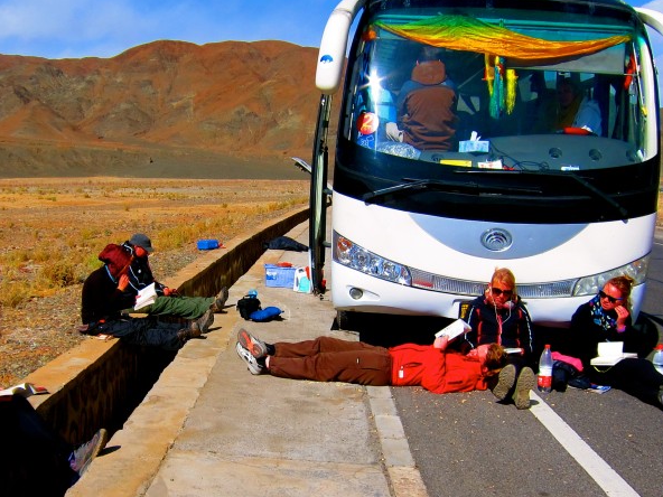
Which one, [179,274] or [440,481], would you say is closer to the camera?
[440,481]

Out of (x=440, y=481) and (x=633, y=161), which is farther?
(x=633, y=161)

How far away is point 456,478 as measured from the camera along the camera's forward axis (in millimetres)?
5458

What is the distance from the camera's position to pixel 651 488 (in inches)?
212

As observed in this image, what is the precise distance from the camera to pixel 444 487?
529 centimetres

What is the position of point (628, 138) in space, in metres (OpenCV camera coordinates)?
(2.45, -0.90, 7.99)

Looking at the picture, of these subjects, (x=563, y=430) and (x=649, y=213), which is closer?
(x=563, y=430)

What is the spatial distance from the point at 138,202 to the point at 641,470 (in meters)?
44.1

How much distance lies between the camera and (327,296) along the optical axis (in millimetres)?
12015

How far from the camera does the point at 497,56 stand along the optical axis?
26.7ft

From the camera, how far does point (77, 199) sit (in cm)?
5076

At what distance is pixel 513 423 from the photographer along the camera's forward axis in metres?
6.69

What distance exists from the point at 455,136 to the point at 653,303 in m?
6.48

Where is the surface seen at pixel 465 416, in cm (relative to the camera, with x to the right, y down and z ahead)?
(98, 124, 683)

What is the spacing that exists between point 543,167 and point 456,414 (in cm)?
219

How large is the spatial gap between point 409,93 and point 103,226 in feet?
77.4

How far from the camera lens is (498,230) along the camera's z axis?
7528mm

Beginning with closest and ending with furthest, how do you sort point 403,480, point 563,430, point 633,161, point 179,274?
point 403,480, point 563,430, point 633,161, point 179,274

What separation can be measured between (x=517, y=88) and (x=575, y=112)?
51 centimetres

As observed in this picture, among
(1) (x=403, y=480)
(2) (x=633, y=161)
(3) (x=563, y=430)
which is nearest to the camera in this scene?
(1) (x=403, y=480)

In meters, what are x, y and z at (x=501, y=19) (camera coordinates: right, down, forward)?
(1.45, -1.96, 8.29)

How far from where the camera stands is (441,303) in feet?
25.4

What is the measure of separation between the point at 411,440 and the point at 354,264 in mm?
2079
